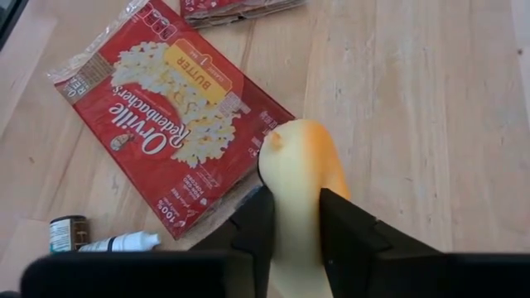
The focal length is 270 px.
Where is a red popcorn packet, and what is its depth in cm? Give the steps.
Location: (179, 108)
Edges: (113, 159), (225, 58)
Apparent size = sqrt((225 - 113)**2 + (159 - 58)**2) = 151 px
Physical size ~ 10.2 cm
Distance = focal length * physical size / apparent size = 270 * 10.2 / 151 = 18.2 cm
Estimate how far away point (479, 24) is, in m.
0.19
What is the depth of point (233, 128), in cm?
17.2
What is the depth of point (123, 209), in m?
0.18
